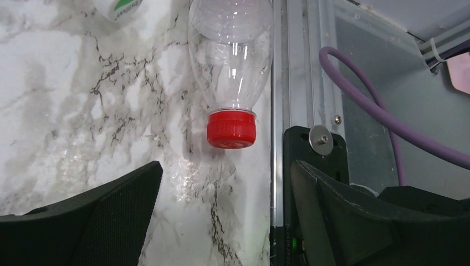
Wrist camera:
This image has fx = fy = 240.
<question>Does the red cap at <231, 129> fail to be nearer the lens than the metal rail at <277, 111>?</question>
<answer>no</answer>
<question>To make the red cap at <231, 129> as far from the camera as the metal rail at <277, 111>, which way would the red cap at <231, 129> need to move, away from the camera or toward the camera?</question>
<answer>away from the camera</answer>
<question>If a tag for the gripper must sit beside it facing away from the metal rail at <277, 111>, should it go on the gripper's left or right side?</question>
<answer>left</answer>
